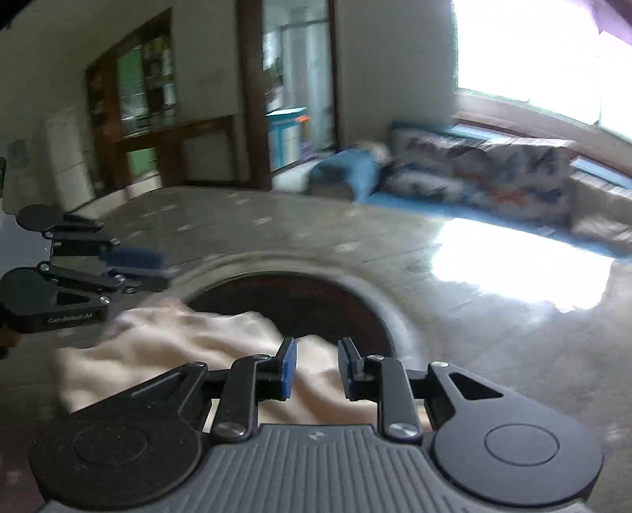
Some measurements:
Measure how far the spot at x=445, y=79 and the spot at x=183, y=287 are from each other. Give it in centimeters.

191.4 cm

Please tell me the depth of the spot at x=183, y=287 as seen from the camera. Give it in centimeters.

31.8 cm

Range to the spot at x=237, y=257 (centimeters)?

36.7 cm

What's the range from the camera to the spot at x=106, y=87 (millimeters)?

2843 mm

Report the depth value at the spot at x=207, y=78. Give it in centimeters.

208.9 cm

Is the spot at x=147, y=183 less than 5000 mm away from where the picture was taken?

yes

